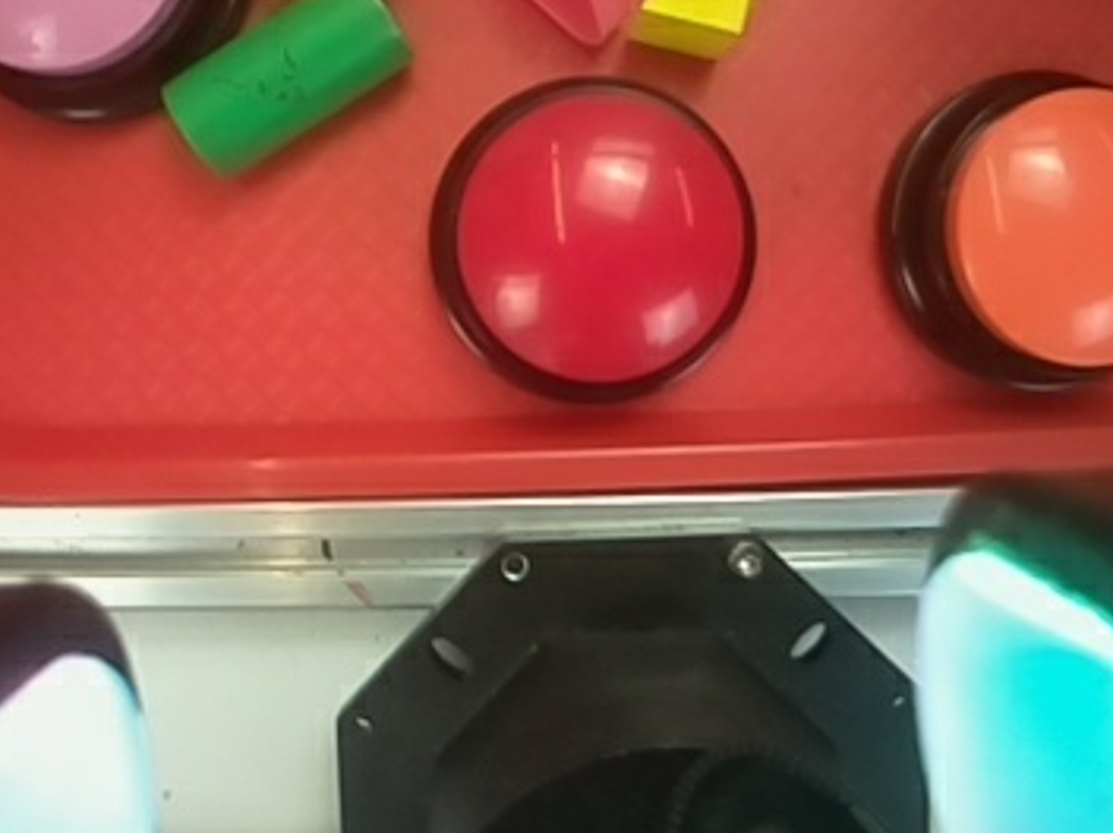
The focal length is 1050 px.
Q1. Which is the shorter object by length in real life, the red button @ <594, 235> or the green cylinder @ <285, 70>?
A1. The green cylinder

Q2. Someone wants to drag the red button @ <594, 235> to the green cylinder @ <285, 70>. Do they drag it right or left in the picture?
A2. Left

Q3. The red button @ <594, 235> doesn't move. Which direction in the frame, up or down, does the red tray @ <58, 414> have to travel to reach it?
A3. Up

Q4. To bring the orange button @ <1067, 231> to the green cylinder @ <285, 70>, should the robot move it toward the left or the right side of the image?
A4. Left

Q5. Which direction, right or left, gets the red tray @ <58, 414> over to the green cylinder @ <285, 70>?
A5. Right

